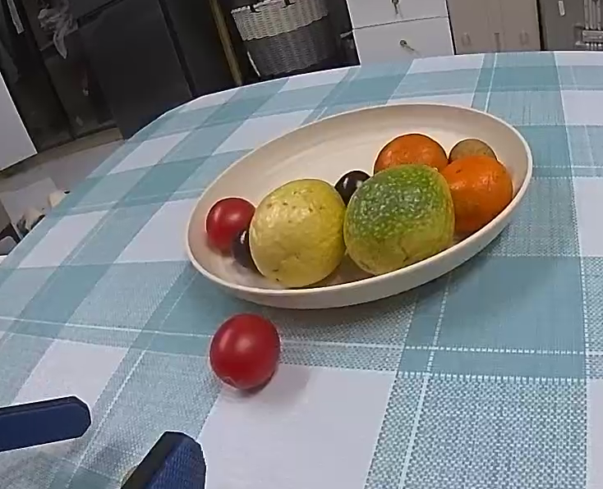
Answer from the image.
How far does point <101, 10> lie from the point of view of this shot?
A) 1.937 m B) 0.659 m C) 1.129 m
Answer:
A
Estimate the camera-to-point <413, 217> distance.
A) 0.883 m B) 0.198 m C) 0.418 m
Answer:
B
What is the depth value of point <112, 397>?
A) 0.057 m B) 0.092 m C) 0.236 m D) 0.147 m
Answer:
C
